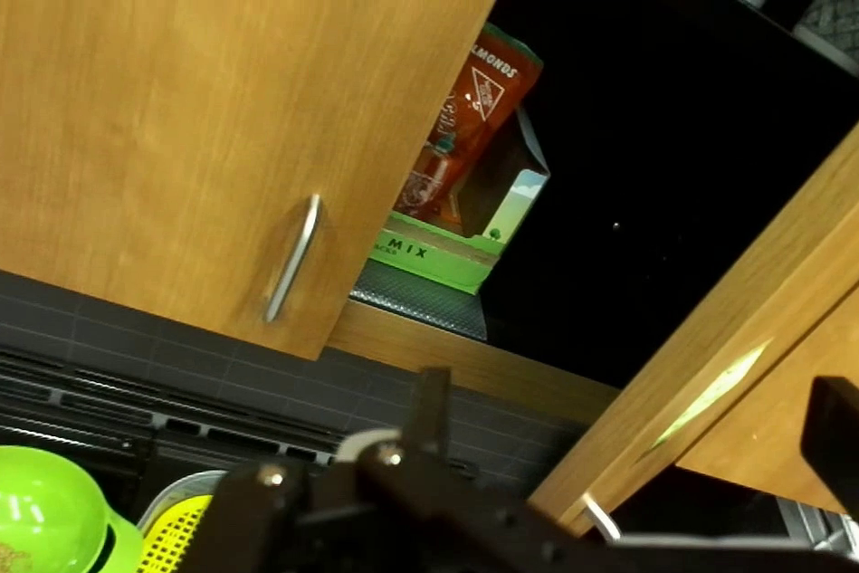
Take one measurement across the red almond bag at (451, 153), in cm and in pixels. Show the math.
Physical size ~ 16.7 cm
Endpoints: (415, 216), (517, 41)
Size in the image = sqrt((517 - 415)**2 + (216 - 41)**2) = 203 px
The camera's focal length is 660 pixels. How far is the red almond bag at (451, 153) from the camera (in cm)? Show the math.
Depth = focal length * physical size / size in the image = 660 * 16.7 / 203 = 54.3 cm
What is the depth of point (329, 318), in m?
0.516
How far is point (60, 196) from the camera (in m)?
0.429
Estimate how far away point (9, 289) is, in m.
0.792
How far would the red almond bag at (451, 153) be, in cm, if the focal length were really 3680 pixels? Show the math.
Depth = focal length * physical size / size in the image = 3680 * 16.7 / 203 = 302.7 cm
